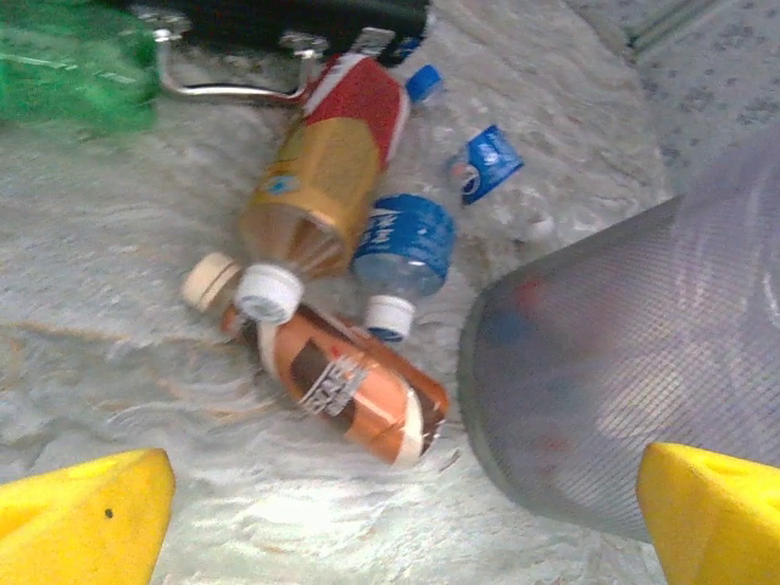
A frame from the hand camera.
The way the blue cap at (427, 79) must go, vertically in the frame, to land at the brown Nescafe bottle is down.
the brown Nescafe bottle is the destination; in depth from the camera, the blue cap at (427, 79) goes closer
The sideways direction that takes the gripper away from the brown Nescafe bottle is right.
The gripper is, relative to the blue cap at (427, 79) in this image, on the left.
